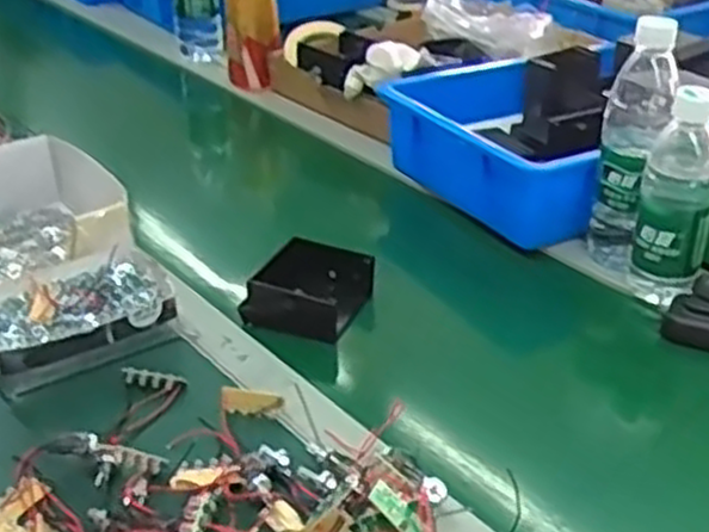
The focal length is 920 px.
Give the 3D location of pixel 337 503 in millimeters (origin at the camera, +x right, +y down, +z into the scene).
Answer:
(-10, 137, 529)

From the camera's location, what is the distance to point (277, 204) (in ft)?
4.694

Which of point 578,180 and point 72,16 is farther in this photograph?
point 72,16

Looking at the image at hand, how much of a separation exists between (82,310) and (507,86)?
22.30 inches

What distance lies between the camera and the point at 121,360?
735mm

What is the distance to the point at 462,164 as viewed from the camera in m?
0.895

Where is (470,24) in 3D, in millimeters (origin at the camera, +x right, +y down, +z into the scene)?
(161, -335, 1261)

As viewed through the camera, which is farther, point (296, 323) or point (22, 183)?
point (22, 183)

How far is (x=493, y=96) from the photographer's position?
107.9 cm

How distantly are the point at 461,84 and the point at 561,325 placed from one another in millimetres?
318

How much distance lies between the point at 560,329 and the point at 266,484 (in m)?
0.447

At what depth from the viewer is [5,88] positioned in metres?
2.397

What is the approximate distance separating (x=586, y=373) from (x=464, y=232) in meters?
0.202

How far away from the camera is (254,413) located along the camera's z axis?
2.161ft

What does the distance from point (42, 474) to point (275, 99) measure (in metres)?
0.758

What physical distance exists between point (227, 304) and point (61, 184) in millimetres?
254

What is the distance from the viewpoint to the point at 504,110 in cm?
108.6

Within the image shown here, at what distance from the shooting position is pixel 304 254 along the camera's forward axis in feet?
2.673

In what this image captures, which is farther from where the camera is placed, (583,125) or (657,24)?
(583,125)

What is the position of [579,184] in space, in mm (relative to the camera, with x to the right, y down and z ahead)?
(211, -77, 846)

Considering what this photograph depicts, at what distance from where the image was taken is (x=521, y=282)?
0.957 meters

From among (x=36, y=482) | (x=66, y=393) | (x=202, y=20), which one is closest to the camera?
(x=36, y=482)

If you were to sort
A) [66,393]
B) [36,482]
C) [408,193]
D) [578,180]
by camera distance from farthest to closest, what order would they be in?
[408,193] > [578,180] > [66,393] > [36,482]
